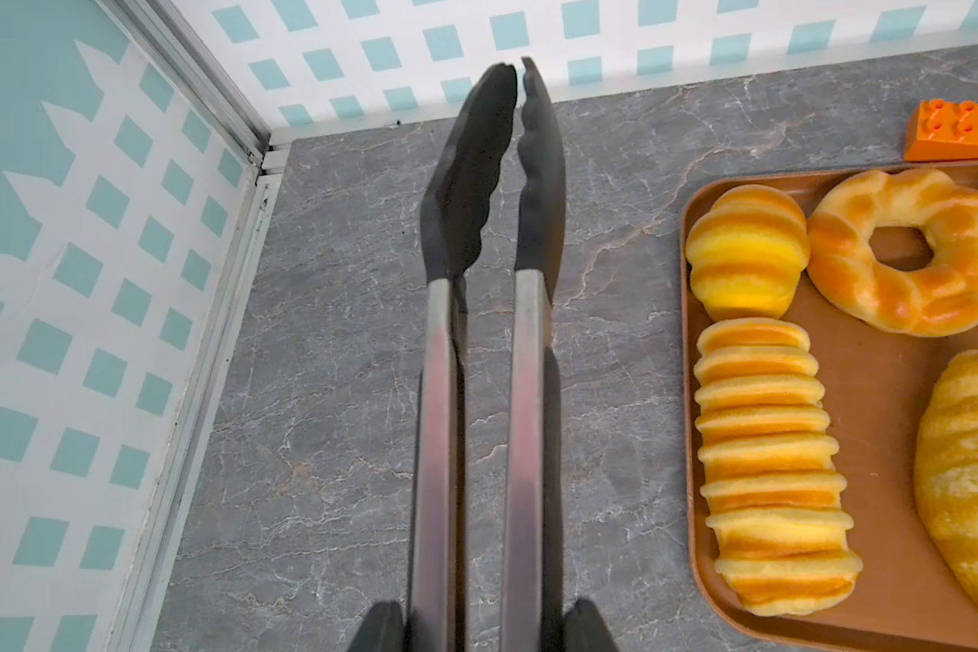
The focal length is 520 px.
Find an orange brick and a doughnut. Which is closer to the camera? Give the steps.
Orange brick: pixel (966, 130), depth ≈ 32.6 cm
Doughnut: pixel (935, 301), depth ≈ 28.7 cm
Compare the depths: 28.7 < 32.6
Closer: doughnut
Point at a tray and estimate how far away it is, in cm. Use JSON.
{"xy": [910, 617], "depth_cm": 25.8}
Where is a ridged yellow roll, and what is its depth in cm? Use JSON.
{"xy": [749, 236], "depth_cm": 30.5}
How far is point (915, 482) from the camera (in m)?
0.273
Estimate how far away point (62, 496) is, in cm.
38.3
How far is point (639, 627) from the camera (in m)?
0.287
